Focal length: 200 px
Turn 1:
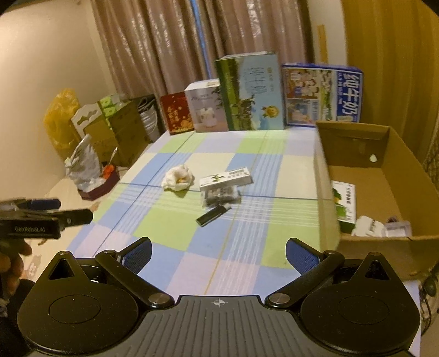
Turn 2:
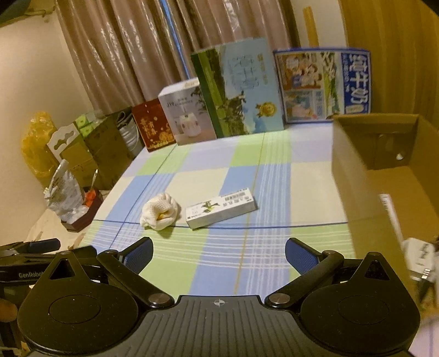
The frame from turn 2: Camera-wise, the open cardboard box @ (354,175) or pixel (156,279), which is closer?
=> the open cardboard box @ (354,175)
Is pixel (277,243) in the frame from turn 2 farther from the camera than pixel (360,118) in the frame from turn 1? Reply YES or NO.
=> NO
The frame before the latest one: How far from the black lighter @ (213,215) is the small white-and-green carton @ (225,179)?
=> around 10.0 centimetres
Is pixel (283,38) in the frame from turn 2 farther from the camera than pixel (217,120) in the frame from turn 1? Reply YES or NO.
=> YES
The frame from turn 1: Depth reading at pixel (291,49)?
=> around 116.8 centimetres
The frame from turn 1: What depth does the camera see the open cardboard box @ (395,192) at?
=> around 35.5 centimetres
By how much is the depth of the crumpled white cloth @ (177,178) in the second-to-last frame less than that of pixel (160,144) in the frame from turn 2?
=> 14.2 centimetres
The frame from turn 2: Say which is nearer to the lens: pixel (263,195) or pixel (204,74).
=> pixel (263,195)
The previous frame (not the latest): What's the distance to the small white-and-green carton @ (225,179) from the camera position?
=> around 49.3 centimetres
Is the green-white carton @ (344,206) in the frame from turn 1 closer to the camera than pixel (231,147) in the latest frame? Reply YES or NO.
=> YES
